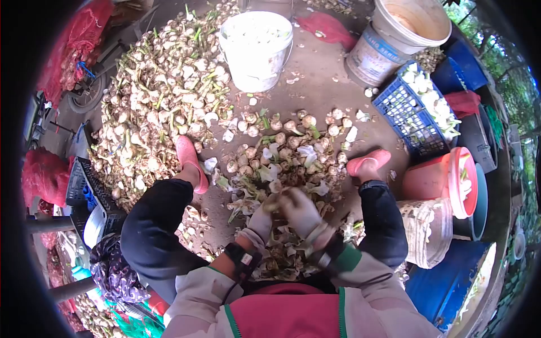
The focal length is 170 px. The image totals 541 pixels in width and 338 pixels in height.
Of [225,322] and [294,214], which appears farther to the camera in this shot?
[294,214]

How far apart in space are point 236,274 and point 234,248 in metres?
0.063

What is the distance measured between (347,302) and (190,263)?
0.299m

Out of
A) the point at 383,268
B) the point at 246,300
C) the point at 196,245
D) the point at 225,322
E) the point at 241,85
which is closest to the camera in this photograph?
the point at 225,322

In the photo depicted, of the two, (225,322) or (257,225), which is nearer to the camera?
(225,322)

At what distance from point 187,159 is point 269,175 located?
12.07 inches

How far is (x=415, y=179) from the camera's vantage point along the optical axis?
26.39 inches

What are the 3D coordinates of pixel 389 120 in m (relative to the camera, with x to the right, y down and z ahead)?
(0.556, -0.292, 0.785)

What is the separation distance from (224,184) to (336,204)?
17.96 inches

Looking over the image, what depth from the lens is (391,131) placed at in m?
0.799

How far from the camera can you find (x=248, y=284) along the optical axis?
1.104 feet

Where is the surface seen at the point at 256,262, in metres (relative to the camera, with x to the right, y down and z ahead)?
(-0.060, 0.174, 0.308)

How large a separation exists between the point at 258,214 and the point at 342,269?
224 mm

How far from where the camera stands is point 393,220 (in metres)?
0.436

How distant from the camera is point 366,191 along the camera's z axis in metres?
0.570

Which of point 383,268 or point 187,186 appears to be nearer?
point 383,268

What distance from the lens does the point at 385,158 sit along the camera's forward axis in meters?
0.683

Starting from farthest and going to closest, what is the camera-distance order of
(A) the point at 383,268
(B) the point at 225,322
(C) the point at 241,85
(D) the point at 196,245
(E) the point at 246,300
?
(C) the point at 241,85 → (D) the point at 196,245 → (A) the point at 383,268 → (E) the point at 246,300 → (B) the point at 225,322

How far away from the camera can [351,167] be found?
2.237ft

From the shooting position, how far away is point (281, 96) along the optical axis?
73.7 cm

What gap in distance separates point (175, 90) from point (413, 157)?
1.243 metres

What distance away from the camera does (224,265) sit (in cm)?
31.8

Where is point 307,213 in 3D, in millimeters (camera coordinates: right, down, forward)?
(50, 91, 394)
